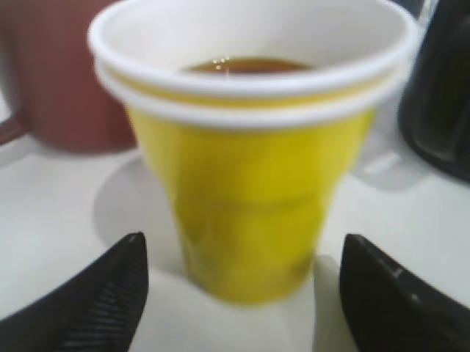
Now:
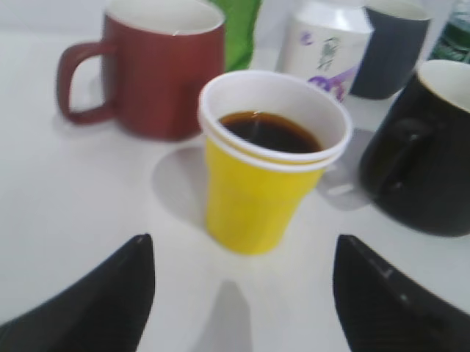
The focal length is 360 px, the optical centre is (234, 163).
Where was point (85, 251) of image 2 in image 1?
out of view
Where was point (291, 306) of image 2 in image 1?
out of view
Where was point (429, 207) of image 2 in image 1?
out of view
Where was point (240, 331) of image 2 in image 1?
out of view
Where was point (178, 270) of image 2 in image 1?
out of view
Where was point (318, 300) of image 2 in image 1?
out of view
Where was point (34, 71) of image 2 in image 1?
out of view
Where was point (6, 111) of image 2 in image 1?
out of view
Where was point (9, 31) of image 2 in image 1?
out of view
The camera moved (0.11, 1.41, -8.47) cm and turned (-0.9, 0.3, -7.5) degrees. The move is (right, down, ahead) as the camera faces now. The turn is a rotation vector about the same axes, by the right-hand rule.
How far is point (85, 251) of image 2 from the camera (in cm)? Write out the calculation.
Same point in image 1: out of view, so can't triangulate
Depth ≈ 18.6 cm
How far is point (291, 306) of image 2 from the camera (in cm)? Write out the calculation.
Same point in image 1: out of view, so can't triangulate
Depth ≈ 16.9 cm
